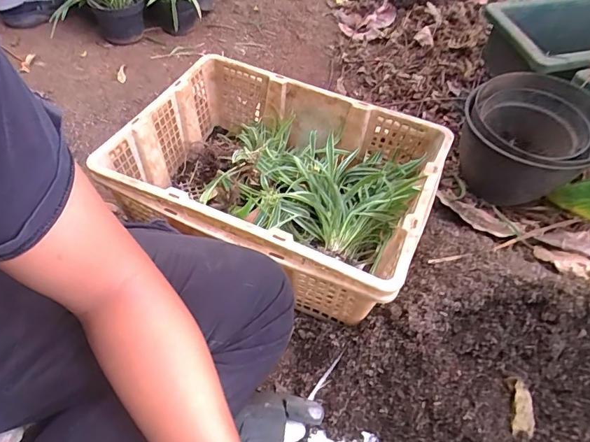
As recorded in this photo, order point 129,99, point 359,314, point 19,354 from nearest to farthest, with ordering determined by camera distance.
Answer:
point 19,354 → point 359,314 → point 129,99

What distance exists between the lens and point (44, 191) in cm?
25.1

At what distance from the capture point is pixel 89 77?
0.965 m

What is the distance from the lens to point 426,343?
57.1 centimetres

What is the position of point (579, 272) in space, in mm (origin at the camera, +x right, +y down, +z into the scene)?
(423, 77, 644)

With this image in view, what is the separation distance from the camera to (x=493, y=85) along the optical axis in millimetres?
789

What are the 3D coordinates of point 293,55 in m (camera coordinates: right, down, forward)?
(-0.006, -0.441, 1.078)

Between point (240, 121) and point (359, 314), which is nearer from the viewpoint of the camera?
point (359, 314)

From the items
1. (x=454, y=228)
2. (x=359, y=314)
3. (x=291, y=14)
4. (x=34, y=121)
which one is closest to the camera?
(x=34, y=121)

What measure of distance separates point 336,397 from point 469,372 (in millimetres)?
182

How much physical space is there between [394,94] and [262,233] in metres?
0.631

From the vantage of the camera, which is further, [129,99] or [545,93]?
[129,99]

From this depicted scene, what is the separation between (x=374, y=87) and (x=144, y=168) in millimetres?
607

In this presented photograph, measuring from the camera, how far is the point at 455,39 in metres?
1.033

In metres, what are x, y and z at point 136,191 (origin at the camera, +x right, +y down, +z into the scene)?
(-0.225, -0.041, 0.553)

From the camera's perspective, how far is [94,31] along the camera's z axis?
1037 millimetres

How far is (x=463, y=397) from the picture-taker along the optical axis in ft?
1.784

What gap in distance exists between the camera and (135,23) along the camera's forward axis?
3.408 feet

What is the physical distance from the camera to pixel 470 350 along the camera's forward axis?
0.572 metres

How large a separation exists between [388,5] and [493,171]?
67.8 cm

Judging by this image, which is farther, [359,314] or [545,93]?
[545,93]

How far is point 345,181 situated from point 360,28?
64.1 centimetres

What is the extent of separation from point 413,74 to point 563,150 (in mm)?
381
